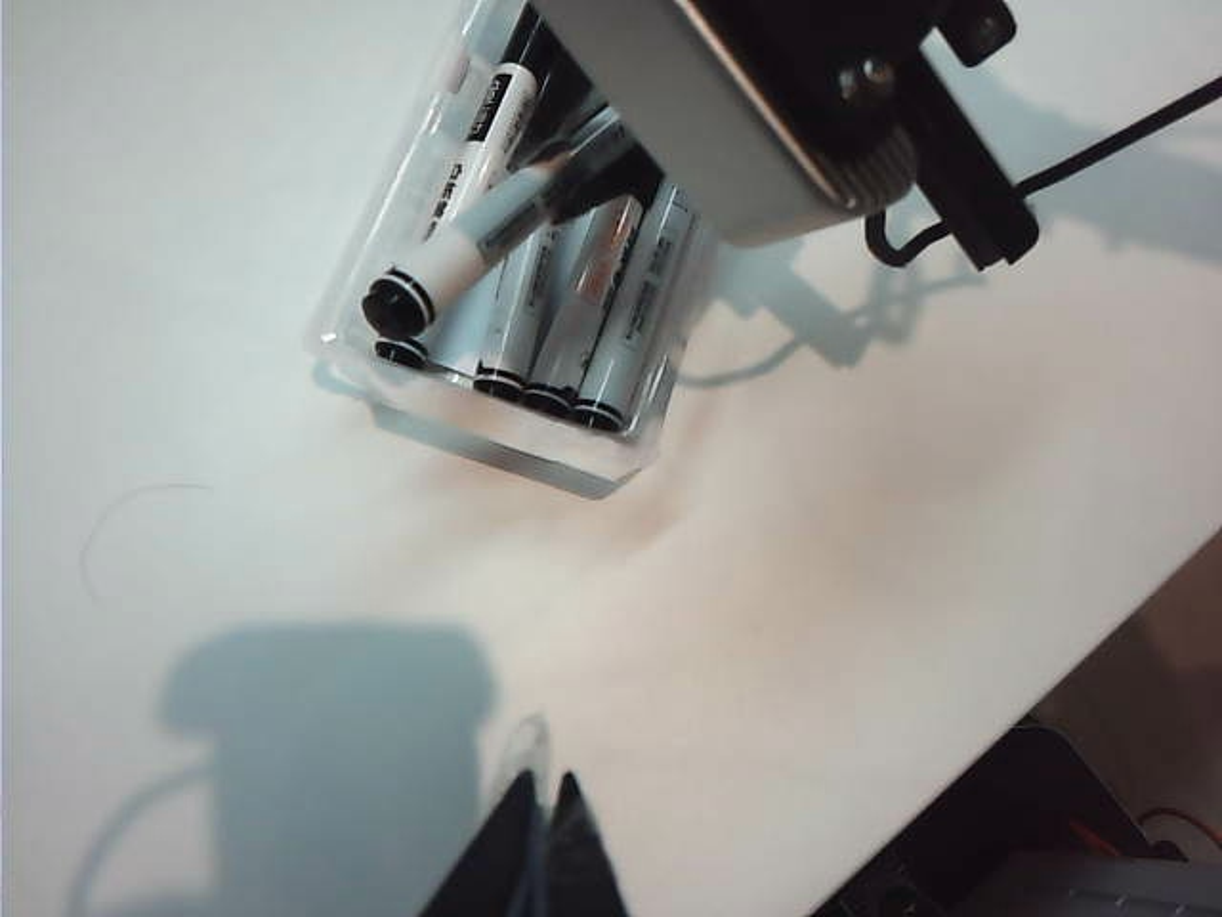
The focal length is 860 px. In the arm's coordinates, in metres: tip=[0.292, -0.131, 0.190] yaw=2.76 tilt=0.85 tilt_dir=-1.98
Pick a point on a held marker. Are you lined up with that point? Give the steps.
Held marker: at (470, 239)
Going straight down, the gripper lands at: (568, 787)
Error right in the image ≈ -0.026 m
Error up in the image ≈ 0.121 m
Image right, in the arm's axes = (cos(yaw), sin(yaw)) = (cos(2.76), sin(2.76)) = (-0.928, 0.372)
Image up, in the arm's axes = (-sin(yaw), cos(yaw)) = (-0.372, -0.928)
Move = error right * image right + error up * image up = -0.026 * (-0.928, 0.372) + 0.121 * (-0.372, -0.928) = (-0.021, -0.122) m
Target = tip + move = (0.292, -0.131) + (-0.021, -0.122) = (0.271, -0.253) m
Length of the move = sqrt((-0.021)^2 + (-0.122)^2) = 0.124 m
Lined up (within 0.02 m)? 0.124 >= 0.02, so no
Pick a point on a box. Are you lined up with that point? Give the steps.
Box: at (573, 459)
Going straight down, the gripper lands at: (568, 787)
Error right in the image ≈ -0.001 m
Error up in the image ≈ 0.087 m
Image right, in the arm's axes = (cos(yaw), sin(yaw)) = (cos(2.76), sin(2.76)) = (-0.928, 0.372)
Image up, in the arm's axes = (-sin(yaw), cos(yaw)) = (-0.372, -0.928)
Move = error right * image right + error up * image up = -0.001 * (-0.928, 0.372) + 0.087 * (-0.372, -0.928) = (-0.031, -0.081) m
Target = tip + move = (0.292, -0.131) + (-0.031, -0.081) = (0.261, -0.212) m
Length of the move = sqrt((-0.031)^2 + (-0.081)^2) = 0.087 m
Lined up (within 0.02 m)? 0.087 >= 0.02, so no
